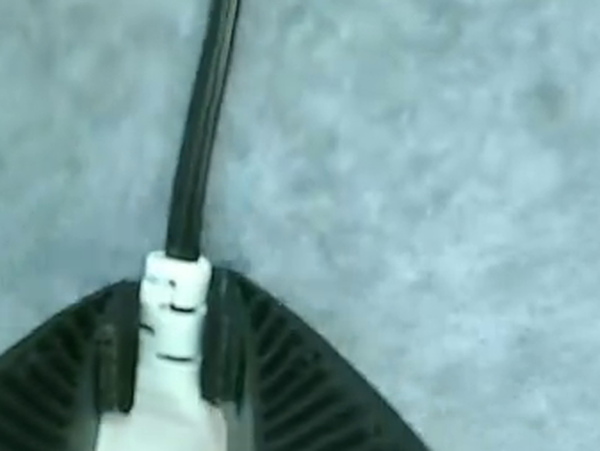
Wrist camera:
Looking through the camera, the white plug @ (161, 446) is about 13.3 cm away.
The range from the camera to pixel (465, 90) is 13.5 cm.
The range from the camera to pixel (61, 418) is 10.0 cm.
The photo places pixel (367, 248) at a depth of 14.4 cm.
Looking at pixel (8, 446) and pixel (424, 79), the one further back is pixel (424, 79).
